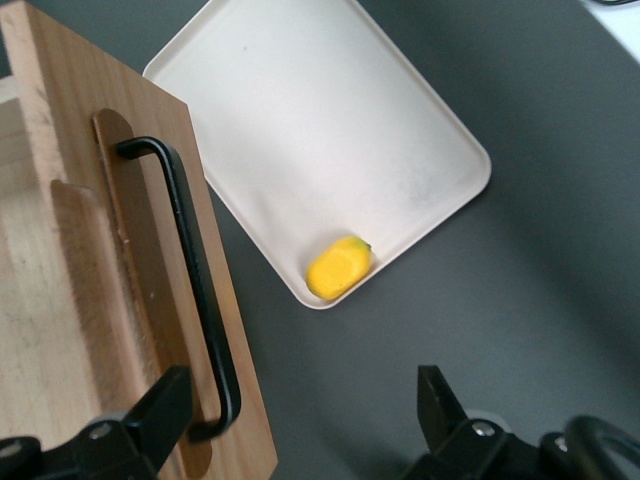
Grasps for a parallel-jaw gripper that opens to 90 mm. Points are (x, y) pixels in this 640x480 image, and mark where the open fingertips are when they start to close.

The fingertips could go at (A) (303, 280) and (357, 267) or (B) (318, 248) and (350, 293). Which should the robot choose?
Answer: B

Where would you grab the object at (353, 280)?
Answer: [[321, 242], [360, 290]]

